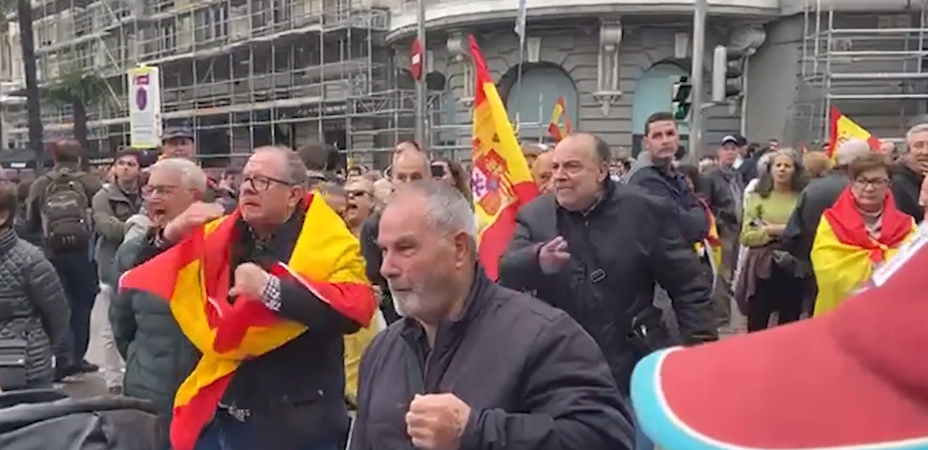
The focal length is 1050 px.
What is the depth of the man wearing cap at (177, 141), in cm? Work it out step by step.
Edge pixels: (161, 144), (194, 144)
Real size ≈ 21.3 cm
Size in the image = 194 - 161 = 33 px
Depth = focal length · real size / size in the image = 1050 · 21.3 / 33 = 677.7 cm
